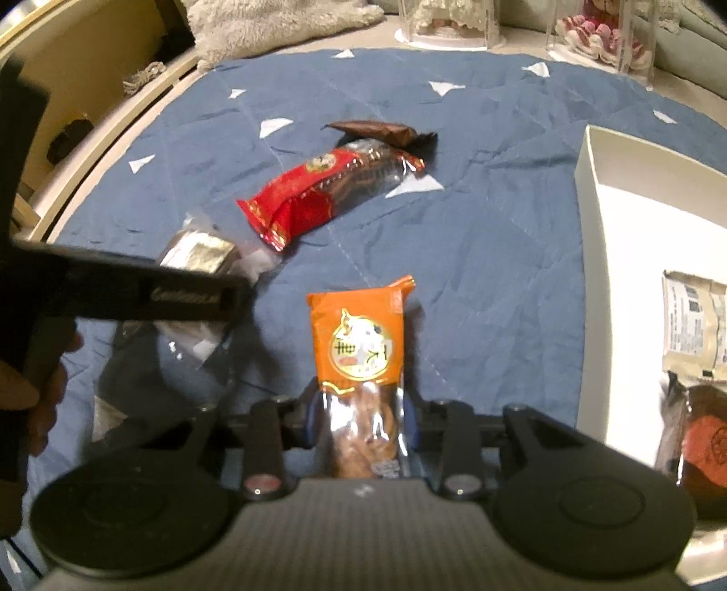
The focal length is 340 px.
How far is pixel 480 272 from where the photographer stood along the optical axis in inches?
7.80

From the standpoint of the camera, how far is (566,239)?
0.195 meters

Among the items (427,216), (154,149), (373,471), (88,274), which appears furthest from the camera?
(154,149)

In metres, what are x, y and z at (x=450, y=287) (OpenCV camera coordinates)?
(0.052, -0.013, 0.197)

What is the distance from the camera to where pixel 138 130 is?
0.388m

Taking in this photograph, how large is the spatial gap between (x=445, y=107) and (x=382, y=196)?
5.21 inches

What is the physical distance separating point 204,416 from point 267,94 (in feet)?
1.291

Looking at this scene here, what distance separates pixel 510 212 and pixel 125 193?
0.376 meters

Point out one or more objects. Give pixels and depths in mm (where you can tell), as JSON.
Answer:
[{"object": "orange snack packet", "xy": [359, 345], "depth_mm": 128}, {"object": "white box", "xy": [590, 256], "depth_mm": 167}, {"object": "orange-red label", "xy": [700, 442]}]

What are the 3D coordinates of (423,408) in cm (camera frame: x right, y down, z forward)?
(1.9, 3.1, 10.1)

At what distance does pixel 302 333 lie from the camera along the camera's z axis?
0.198 m

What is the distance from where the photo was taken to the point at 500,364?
169 mm

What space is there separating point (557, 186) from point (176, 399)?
12.04 inches

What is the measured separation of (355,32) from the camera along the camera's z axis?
472 millimetres

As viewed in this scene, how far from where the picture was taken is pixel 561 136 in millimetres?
232

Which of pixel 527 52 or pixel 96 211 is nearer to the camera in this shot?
pixel 96 211

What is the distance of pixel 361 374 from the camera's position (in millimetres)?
124

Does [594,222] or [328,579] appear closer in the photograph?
[328,579]
